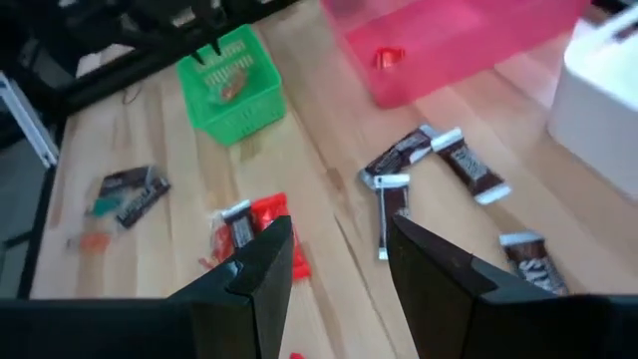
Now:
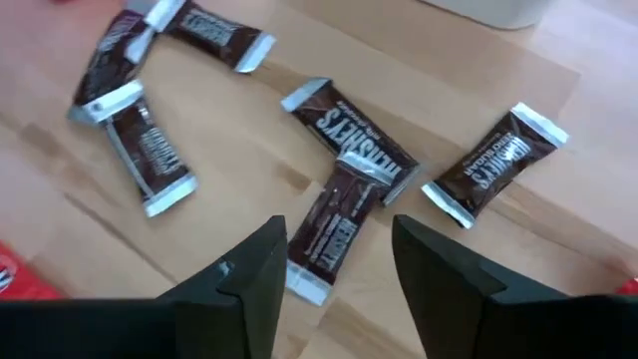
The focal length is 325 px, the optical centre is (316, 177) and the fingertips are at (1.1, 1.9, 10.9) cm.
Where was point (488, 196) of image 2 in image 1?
out of view
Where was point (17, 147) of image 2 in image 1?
[323, 178]
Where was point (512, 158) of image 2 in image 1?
out of view
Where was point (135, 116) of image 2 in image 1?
[399, 195]
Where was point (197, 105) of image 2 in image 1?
[438, 208]
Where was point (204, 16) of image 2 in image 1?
[468, 155]
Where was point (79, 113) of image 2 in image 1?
[366, 177]
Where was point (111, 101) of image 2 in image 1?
[388, 180]
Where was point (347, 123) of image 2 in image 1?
[544, 275]
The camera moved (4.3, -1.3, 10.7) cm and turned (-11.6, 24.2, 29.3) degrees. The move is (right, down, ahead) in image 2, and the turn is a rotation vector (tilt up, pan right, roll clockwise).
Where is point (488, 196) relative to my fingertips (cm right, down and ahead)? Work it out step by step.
Match in image 1: out of view, so can't triangulate
Depth: about 16.0 cm
Right of the camera = (x - centre x) * depth / focal length = (488 - 316) * 16.0 / 325 = 8.5 cm
Down from the camera = (y - centre y) * depth / focal length = (196 - 177) * 16.0 / 325 = 0.9 cm
Offset = (right, down, depth) - fingertips = (8.5, 0.9, 16.0) - (1.1, 1.9, 10.9) = (7.4, -1.0, 5.1) cm
Is that point where the fingertips would close? no
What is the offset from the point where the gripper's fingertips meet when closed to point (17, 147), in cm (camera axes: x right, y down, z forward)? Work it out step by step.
Match in image 1: (323, 178)
Lens distortion: small
Without the rotation = (323, 178) rotated by (11.6, -24.2, -29.3) degrees = (165, 144)
Disparity in x = 165 - 17 = 148 px
Pixels from centre = 165 - 316 = -151 px
Depth = (focal length * move right - pixels from centre * move ahead) / disparity = (325 * 4.3 - (-151) * 10.7) / 148 = (1397.5 - (-1615.7)) / 148 = 3013.2 / 148 = 20.4 cm
Right of the camera: about -19.1 cm
Down from the camera: about -1.9 cm
Offset = (right, down, depth) - fingertips = (-19.1, -1.9, 20.4) - (1.1, 1.9, 10.9) = (-20.2, -3.8, 9.5) cm
Is that point where the fingertips would close? no
